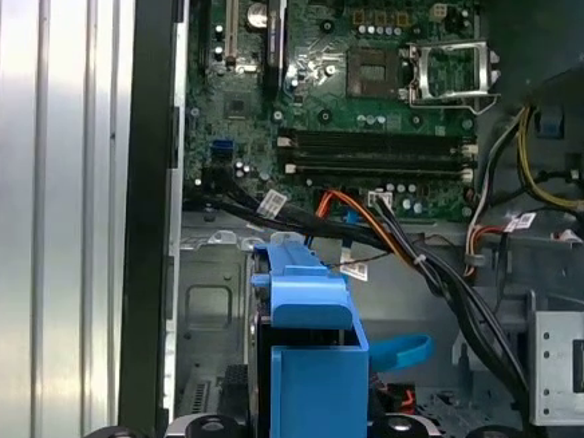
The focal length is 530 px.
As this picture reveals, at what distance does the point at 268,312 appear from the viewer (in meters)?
0.12

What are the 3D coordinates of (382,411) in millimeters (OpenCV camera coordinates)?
(21, 45, 127)

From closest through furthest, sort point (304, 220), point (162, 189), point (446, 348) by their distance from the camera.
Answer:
1. point (162, 189)
2. point (304, 220)
3. point (446, 348)

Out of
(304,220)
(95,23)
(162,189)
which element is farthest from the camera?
(95,23)

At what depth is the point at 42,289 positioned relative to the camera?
1.392 ft

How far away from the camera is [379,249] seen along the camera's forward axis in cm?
39.7

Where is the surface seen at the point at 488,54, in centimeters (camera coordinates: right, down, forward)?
(15.4, -12.9, 41.7)

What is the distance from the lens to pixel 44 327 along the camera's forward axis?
0.42 metres

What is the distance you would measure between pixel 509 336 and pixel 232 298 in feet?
0.75

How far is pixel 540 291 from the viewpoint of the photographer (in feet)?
1.15

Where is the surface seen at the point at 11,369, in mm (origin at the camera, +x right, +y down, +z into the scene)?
(-226, 121, 422)

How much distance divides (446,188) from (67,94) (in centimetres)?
32.2

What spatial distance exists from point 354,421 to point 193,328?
0.34m

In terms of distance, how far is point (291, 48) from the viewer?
0.43 metres

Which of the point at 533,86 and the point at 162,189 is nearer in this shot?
the point at 162,189

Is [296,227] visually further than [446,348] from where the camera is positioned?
No

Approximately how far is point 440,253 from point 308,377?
353 mm

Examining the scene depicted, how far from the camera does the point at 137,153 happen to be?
0.26 meters

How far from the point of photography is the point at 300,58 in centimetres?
42.7

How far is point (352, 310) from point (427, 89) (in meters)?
0.35

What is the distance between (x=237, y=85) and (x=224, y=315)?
187mm

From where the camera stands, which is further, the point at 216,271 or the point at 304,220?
the point at 216,271

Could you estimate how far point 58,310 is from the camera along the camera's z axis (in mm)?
426
